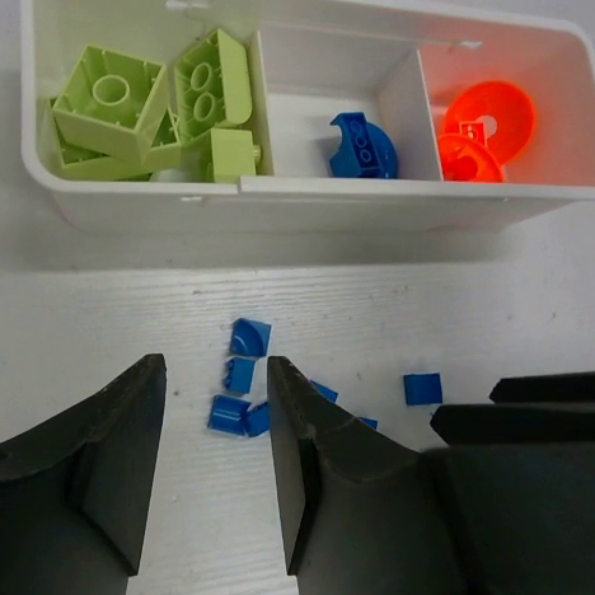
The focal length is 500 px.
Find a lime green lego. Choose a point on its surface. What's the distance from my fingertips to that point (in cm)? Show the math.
Where the fingertips would meet: at (222, 366), depth ≈ 14.9 cm
Lime green lego: at (211, 76), depth ≈ 22.5 cm
Ahead = object depth - fingertip depth = 22.5 - 14.9 = 7.6 cm
Right of the fingertips ≈ -0.8 cm
Down from the fingertips ≈ -12.3 cm
Distance = √(ahead² + right² + down²) = √(7.6² + (-0.8)² + (-12.3)²) = 14.5 cm
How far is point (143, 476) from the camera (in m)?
0.11
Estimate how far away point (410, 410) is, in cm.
25.7
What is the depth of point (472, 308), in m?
0.28
